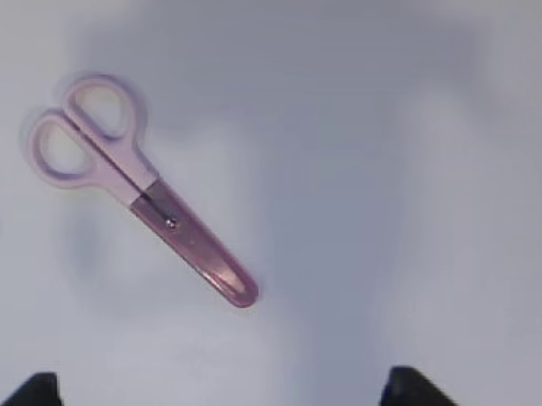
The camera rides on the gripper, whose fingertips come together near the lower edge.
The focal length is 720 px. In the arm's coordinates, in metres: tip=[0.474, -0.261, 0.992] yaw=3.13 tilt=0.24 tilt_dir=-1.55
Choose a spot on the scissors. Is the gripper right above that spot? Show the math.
Scissors: at (117, 168)
Going straight down, the gripper lands at: (214, 213)
Error right in the picture ≈ -0.042 m
Error up in the picture ≈ 0.020 m
Picture right, in the arm's axes = (cos(yaw), sin(yaw)) = (cos(3.13), sin(3.13)) = (-1.000, 0.012)
Picture up, in the arm's axes = (-sin(yaw), cos(yaw)) = (-0.012, -1.000)
Move = error right × picture right + error up × picture up = -0.042 × (-1.000, 0.012) + 0.020 × (-0.012, -1.000) = (0.042, -0.021) m
New position = tip + move = (0.474, -0.261) + (0.042, -0.021) = (0.516, -0.282) m
Length of the move = √(0.042² + (-0.021)²) = 0.047 m
Lined up (within 0.02 m)? 0.047 ≥ 0.02, so no
